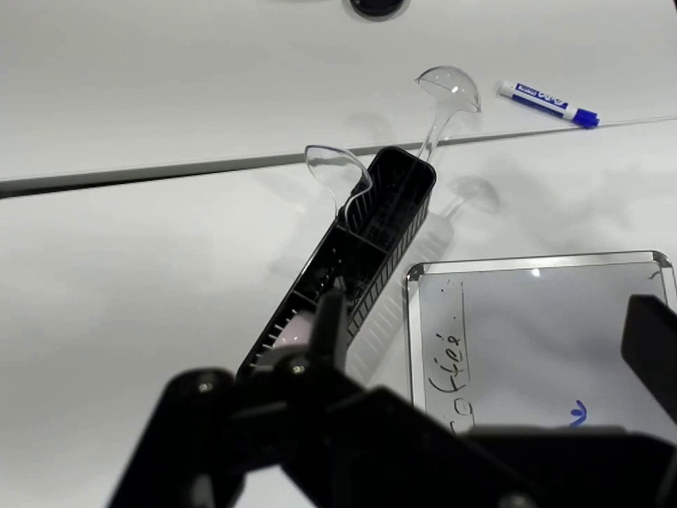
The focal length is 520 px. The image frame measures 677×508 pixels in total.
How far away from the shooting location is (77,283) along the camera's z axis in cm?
61.3

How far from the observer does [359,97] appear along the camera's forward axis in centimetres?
64.1

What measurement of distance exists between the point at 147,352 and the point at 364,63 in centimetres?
42.8

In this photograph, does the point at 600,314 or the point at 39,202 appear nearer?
the point at 600,314

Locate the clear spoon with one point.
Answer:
(338,168)

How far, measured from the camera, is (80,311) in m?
0.602

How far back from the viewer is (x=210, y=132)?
65.0 cm

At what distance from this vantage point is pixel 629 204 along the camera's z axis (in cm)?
55.7

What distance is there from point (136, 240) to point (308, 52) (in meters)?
0.314

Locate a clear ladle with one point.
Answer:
(449,88)

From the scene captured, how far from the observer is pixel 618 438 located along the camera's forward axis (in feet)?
0.298

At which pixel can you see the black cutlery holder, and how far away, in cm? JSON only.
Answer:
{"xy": [393, 261], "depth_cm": 51.6}

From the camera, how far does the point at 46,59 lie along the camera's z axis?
71.1 centimetres

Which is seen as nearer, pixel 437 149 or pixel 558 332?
pixel 558 332

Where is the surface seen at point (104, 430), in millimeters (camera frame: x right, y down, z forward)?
(-239, 182, 557)

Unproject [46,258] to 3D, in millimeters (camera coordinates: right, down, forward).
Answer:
(-332, 5, 628)

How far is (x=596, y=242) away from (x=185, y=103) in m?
0.519

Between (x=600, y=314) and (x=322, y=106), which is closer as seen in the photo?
(x=600, y=314)

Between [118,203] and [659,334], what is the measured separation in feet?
2.027

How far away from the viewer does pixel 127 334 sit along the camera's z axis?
1.923 feet
